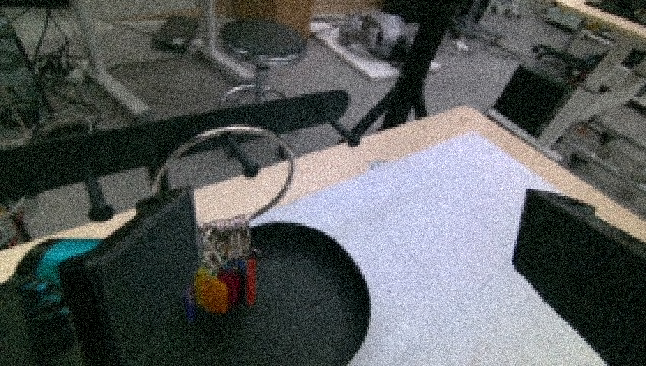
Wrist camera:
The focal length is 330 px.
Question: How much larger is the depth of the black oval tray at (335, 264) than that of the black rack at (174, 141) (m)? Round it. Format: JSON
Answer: {"answer_m": 0.17}

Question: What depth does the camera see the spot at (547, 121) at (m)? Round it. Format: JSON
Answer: {"answer_m": 1.85}

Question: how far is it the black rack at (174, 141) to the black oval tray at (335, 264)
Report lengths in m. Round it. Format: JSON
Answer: {"answer_m": 0.22}

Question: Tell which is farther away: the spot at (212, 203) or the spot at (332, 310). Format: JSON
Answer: {"answer": "spot at (212, 203)"}

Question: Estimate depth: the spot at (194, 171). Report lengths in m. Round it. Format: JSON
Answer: {"answer_m": 1.29}

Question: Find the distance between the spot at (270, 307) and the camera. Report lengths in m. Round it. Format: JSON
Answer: {"answer_m": 0.31}

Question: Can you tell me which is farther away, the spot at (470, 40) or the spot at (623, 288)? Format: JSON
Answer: {"answer": "spot at (470, 40)"}

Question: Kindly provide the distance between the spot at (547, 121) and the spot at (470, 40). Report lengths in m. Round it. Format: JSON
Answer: {"answer_m": 1.67}

